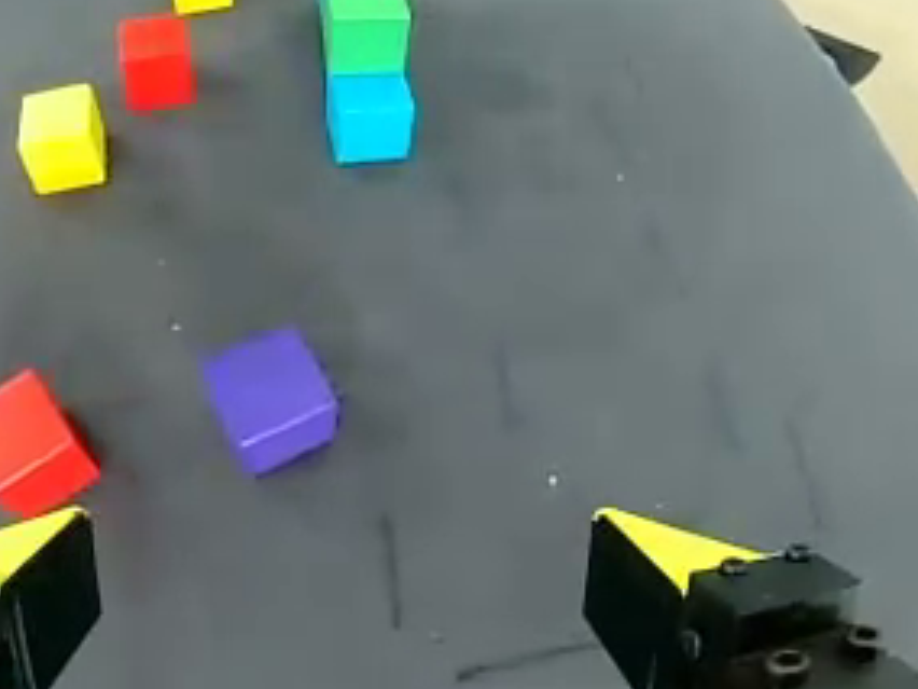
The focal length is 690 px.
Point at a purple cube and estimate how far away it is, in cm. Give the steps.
Location: (269, 393)
Edges: (244, 344), (299, 454)
Size in the image = √((299 - 244)² + (454 - 344)²) = 123 px
True size ≈ 3.6 cm
Distance from the camera = focal length × true size / size in the image = 690 × 3.6 / 123 = 20.2 cm
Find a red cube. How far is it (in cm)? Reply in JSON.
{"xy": [27, 451], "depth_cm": 17.1}
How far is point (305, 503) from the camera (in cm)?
20.0
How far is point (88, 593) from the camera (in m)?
0.099
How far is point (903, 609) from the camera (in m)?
0.178
